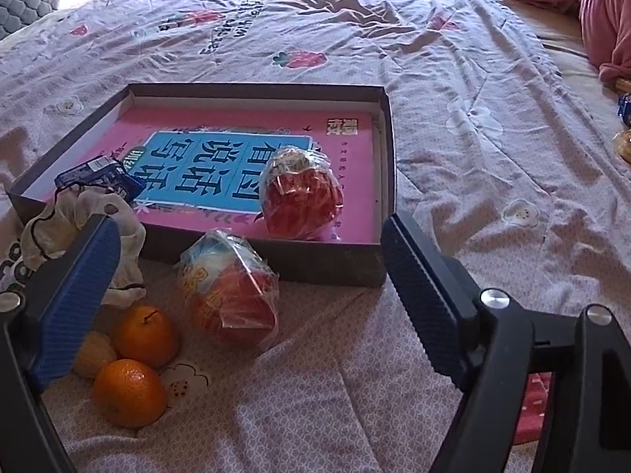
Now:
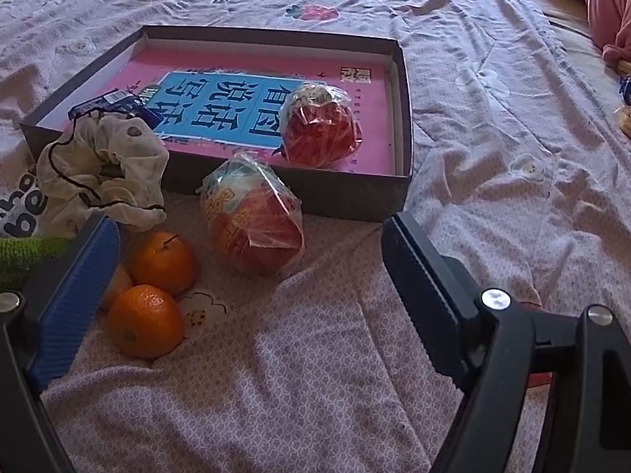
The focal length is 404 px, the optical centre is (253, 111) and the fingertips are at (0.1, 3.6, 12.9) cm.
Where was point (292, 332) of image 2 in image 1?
[273, 403]
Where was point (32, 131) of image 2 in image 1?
[18, 200]
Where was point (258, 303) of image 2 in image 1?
[238, 376]
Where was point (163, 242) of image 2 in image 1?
[144, 317]
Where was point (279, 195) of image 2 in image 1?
[252, 274]
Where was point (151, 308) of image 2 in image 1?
[132, 383]
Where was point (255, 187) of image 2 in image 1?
[228, 266]
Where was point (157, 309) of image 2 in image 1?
[138, 384]
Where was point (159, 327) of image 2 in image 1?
[141, 400]
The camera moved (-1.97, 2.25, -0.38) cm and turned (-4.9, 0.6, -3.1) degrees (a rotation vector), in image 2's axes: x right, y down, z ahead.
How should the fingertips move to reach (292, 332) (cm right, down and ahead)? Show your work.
Match in image 1: (273, 403)
Lens distortion: too large to triangulate
Estimated depth ≈ 18.4 cm
Right of the camera ≈ 2.0 cm
Down from the camera ≈ 11.4 cm
From the fingertips = (right, down, depth) − fingertips = (2.0, 11.4, 18.4) − (0.1, 3.6, 12.9) = (1.9, 7.8, 5.5) cm
Would the fingertips close on that exact spot? no
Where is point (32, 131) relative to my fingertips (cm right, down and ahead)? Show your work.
Match in image 1: (18, 200)
Lens distortion: too large to triangulate
Estimated depth ≈ 29.3 cm
Right of the camera ≈ -18.0 cm
Down from the camera ≈ 1.6 cm
From the fingertips = (right, down, depth) − fingertips = (-18.0, 1.6, 29.3) − (0.1, 3.6, 12.9) = (-18.1, -2.0, 16.4) cm
Would the fingertips close on that exact spot? no
